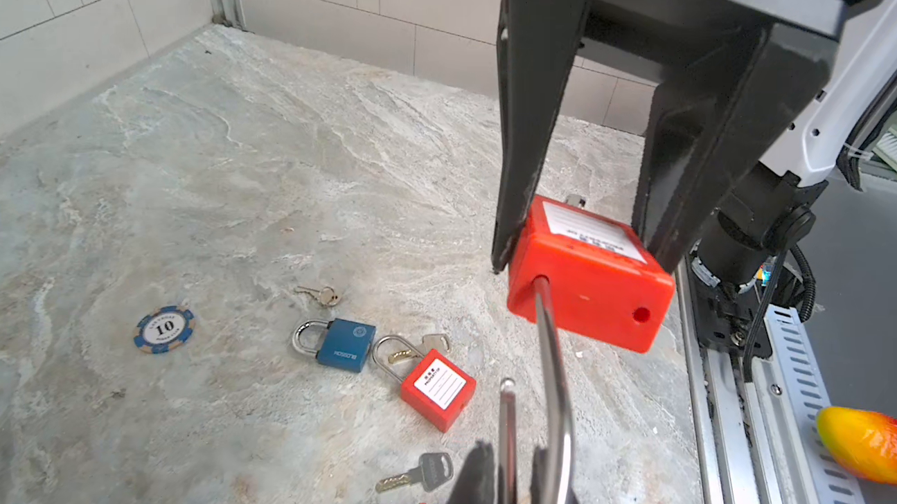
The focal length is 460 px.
A point further along the ray from the key @ (433,472) past the red padlock @ (614,290) lies on which side of the red padlock @ (614,290), right or left?
=> right
If the gripper must move toward the blue padlock @ (346,342), should it shift left or right in the camera image?
=> left
Seen from the camera, does reaching the blue padlock @ (346,342) from its right put the hand between the red padlock @ (614,290) and the blue padlock @ (346,342)?
=> yes
As the camera sees it, on which side, left or right, is the key @ (433,472) free to be touched without a sideways swipe also catching the poker chip @ (166,327)?
=> right
